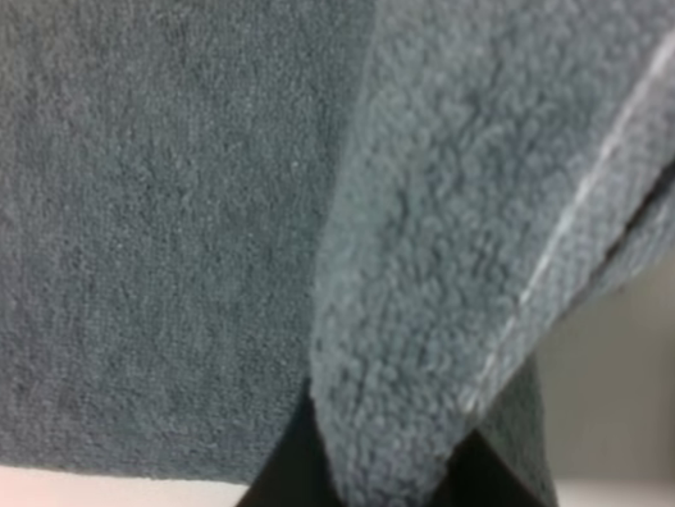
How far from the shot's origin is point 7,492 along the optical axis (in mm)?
257

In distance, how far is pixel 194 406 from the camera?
0.227m

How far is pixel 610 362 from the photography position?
24.7cm

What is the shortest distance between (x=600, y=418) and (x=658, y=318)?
37 mm

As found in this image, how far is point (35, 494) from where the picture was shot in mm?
257

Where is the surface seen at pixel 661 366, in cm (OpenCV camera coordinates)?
(10.2, 3.6, 24.8)

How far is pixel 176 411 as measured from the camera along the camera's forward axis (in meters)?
0.227

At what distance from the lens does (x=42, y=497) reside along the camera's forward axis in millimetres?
257

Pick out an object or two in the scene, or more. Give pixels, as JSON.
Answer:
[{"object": "towel", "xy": [445, 249]}]

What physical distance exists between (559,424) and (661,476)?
4.0 centimetres

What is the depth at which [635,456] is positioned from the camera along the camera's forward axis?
0.842 ft

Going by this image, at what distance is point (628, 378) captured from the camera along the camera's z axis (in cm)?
24.9

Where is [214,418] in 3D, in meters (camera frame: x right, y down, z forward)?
(-0.035, 0.047, 0.227)
